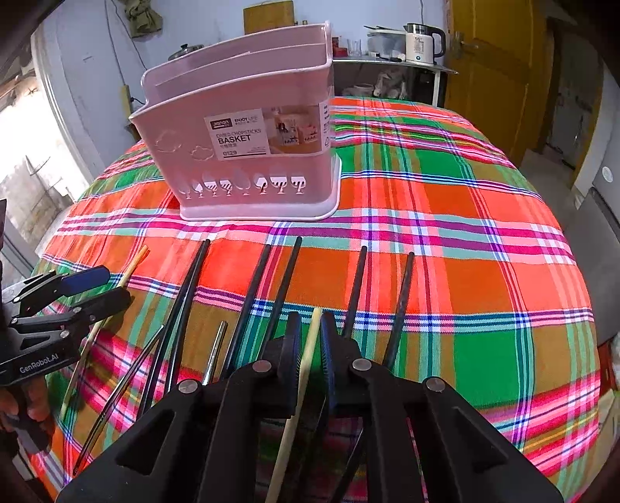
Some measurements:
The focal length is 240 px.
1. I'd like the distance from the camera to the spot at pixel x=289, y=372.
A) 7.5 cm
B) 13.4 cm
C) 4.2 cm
A) 7.5 cm
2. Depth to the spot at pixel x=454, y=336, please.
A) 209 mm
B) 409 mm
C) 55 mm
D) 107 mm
D) 107 mm
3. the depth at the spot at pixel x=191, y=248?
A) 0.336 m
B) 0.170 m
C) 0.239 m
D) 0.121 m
B) 0.170 m
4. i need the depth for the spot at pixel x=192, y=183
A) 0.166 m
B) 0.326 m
A) 0.166 m
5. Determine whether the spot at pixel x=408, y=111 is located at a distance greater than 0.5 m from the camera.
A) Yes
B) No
B) No
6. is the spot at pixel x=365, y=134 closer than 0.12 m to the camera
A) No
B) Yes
A) No
